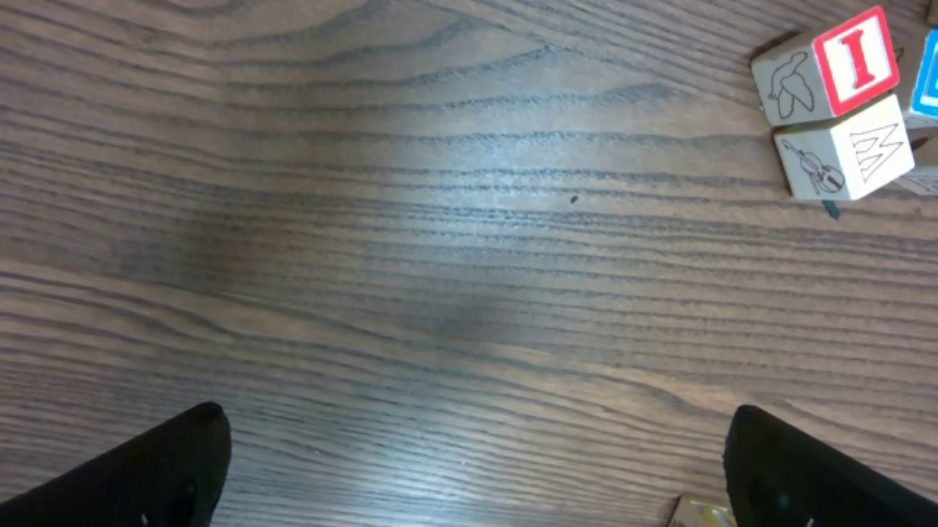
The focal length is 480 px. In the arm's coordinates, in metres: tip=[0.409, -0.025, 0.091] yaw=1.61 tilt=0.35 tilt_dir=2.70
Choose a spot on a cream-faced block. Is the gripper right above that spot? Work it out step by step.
Cream-faced block: at (844, 154)
Spot straight below the gripper: (427, 313)
Offset right in the picture ~ 0.154 m
Offset up in the picture ~ 0.063 m
Picture right, in the arm's axes = (cos(yaw), sin(yaw)) = (cos(1.61), sin(1.61)) = (-0.039, 0.999)
Picture up, in the arm's axes = (-sin(yaw), cos(yaw)) = (-0.999, -0.039)
Move = offset right * picture right + offset up * picture up = 0.154 * (-0.039, 0.999) + 0.063 * (-0.999, -0.039) = (-0.069, 0.151) m
Target = tip + move = (0.409, -0.025) + (-0.069, 0.151) = (0.340, 0.126) m
Length of the move = sqrt((-0.069)**2 + 0.151**2) = 0.166 m
Lined up (within 0.02 m)? 0.166 >= 0.02, so no
